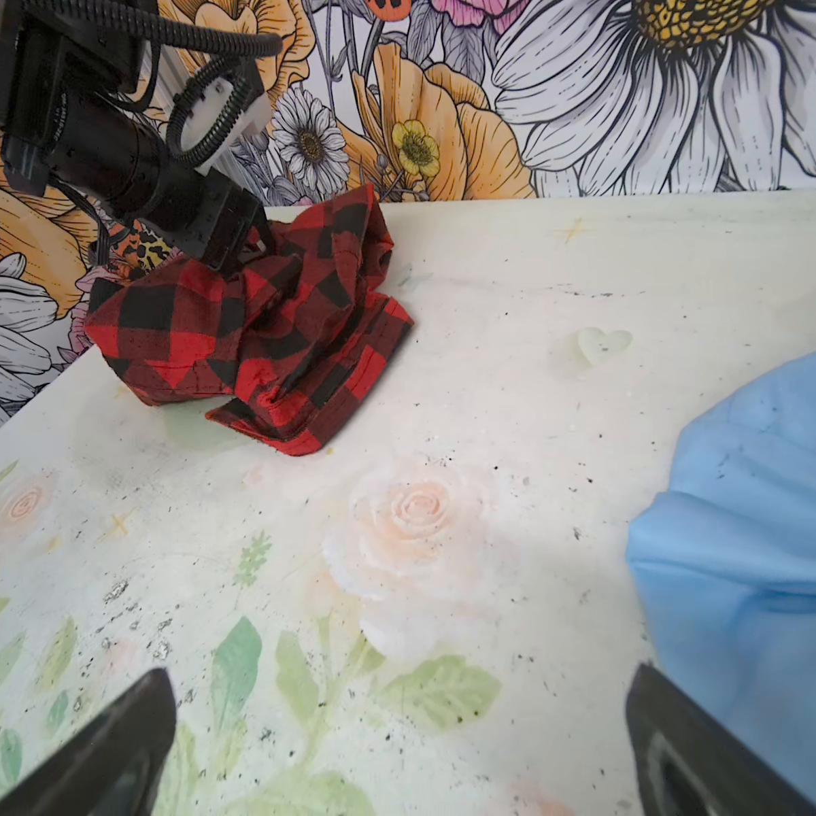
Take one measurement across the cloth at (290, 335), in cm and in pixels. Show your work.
Actual span ≈ 22.4 cm
Endpoints: (133, 391), (394, 299)
Span in pixels = √((394 - 133)² + (391 - 299)²) = 277 px
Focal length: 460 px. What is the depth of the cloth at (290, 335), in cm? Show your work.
Distance from the camera = focal length · actual span / span in pixels = 460 · 22.4 / 277 = 37.2 cm
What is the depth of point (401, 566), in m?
0.251
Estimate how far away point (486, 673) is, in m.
0.205
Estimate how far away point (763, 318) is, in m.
0.269
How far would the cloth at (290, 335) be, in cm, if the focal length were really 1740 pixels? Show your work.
Distance from the camera = focal length · actual span / span in pixels = 1740 · 22.4 / 277 = 140.7 cm
